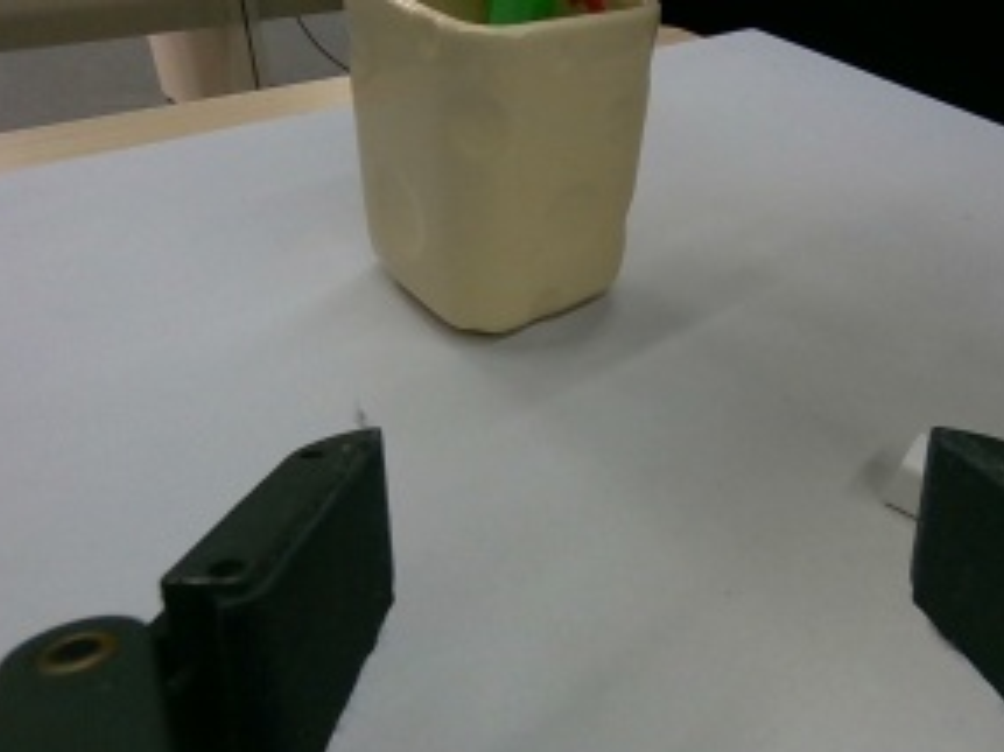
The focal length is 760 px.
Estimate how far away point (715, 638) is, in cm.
20.3
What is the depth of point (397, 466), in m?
0.24
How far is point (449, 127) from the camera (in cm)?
22.7
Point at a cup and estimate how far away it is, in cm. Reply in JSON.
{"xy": [502, 110], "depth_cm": 22.1}
